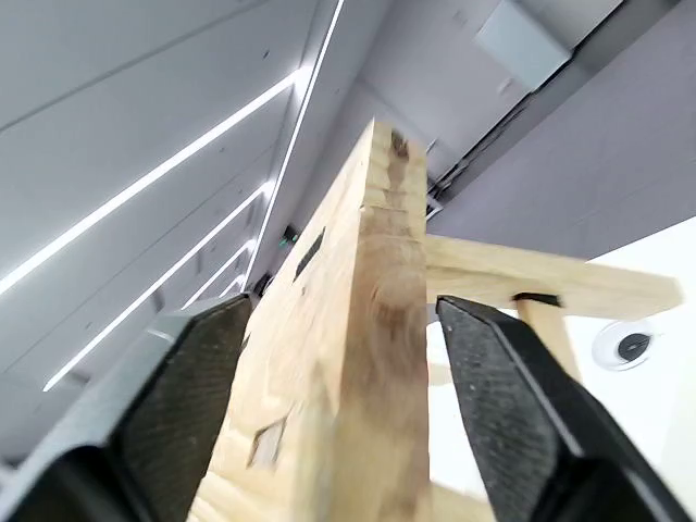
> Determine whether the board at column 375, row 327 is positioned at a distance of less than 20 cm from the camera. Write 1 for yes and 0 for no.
1
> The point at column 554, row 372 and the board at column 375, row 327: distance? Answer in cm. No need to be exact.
~4 cm.
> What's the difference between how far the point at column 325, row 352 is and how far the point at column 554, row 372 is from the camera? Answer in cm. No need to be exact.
~3 cm.
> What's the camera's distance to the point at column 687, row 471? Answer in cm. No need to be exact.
~19 cm.
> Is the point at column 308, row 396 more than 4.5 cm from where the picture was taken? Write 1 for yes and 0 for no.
1
